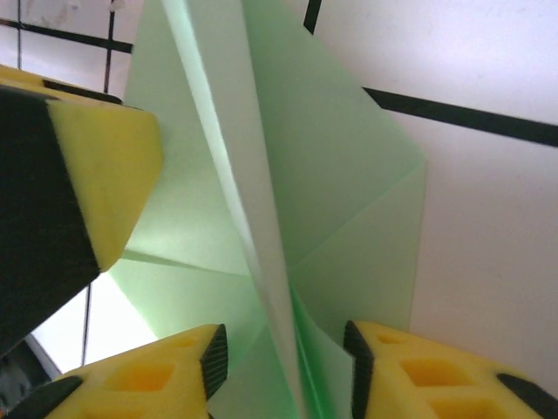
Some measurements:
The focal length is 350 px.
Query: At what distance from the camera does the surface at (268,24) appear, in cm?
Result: 10 centimetres.
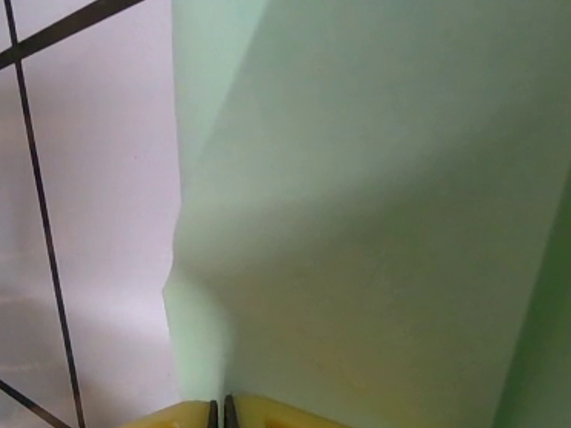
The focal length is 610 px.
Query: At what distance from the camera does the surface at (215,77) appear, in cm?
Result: 9 centimetres.
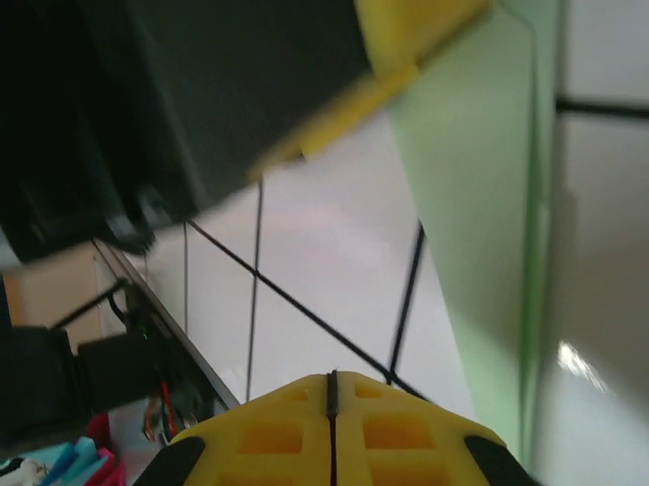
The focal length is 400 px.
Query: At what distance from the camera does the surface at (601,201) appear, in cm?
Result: 9 centimetres.
